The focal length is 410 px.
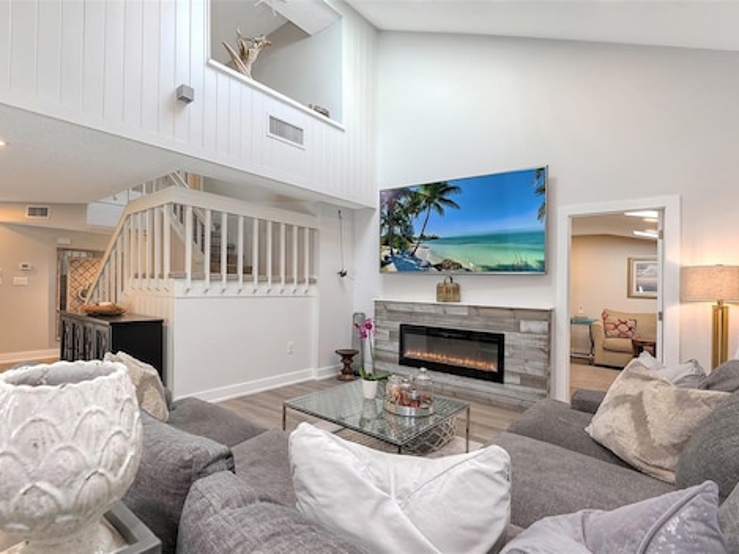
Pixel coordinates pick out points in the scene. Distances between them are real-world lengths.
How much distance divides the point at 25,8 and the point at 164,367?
112 inches

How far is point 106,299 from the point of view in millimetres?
4694

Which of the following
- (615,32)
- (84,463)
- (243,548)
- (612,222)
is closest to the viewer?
(84,463)

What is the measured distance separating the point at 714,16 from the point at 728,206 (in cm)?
139

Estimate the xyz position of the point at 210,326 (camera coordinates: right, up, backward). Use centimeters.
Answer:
(-161, -50, -390)

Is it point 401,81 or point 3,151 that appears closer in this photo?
point 3,151

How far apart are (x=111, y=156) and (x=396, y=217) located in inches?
123

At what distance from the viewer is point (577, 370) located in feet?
20.0

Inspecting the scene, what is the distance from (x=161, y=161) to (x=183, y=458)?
301cm

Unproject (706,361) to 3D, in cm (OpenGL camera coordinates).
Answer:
(265, -67, -360)

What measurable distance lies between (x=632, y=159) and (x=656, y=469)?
2.98 m

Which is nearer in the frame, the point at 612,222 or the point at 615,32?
the point at 615,32

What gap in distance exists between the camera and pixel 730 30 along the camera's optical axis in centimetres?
313

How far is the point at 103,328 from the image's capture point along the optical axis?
3.31 m

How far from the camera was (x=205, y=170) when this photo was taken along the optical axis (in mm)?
3485

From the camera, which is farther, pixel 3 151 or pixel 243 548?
pixel 3 151

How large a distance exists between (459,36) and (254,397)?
4549 mm

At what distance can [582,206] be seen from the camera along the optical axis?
4.07m

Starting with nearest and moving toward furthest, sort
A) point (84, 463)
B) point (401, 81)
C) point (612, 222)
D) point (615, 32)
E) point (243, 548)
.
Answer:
point (84, 463) → point (243, 548) → point (615, 32) → point (401, 81) → point (612, 222)

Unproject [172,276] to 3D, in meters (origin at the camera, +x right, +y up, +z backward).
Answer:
(-1.89, 0.01, -3.67)

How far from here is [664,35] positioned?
346cm

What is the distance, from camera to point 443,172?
4818 millimetres

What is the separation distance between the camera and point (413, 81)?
5.05 m
